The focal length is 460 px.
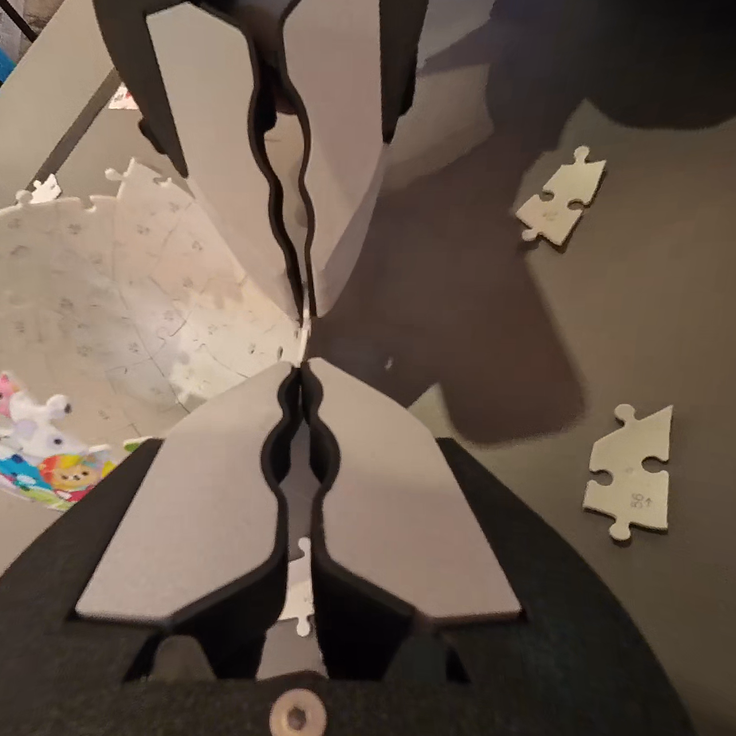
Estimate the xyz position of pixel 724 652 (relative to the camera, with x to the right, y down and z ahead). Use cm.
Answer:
(10.1, 8.3, 14.4)

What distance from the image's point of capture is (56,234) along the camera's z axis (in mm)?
175

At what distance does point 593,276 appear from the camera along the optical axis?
0.647 feet

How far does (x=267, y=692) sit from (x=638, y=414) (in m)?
0.164

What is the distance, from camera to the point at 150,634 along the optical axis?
0.181ft

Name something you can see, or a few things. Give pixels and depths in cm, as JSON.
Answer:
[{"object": "half-built puzzle ball", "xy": [89, 325], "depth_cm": 19.1}]

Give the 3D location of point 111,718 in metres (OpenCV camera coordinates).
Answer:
(-0.027, 0.037, 0.043)

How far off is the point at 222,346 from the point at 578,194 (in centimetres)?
16.6

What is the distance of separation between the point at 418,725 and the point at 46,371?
18.7 centimetres

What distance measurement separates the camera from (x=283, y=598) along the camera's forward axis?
7.2 centimetres

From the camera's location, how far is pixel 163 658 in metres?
0.052

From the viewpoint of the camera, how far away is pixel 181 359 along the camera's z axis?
214 millimetres

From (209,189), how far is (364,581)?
0.122 m

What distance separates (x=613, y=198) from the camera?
0.207 meters

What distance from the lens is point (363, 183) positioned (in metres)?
0.141
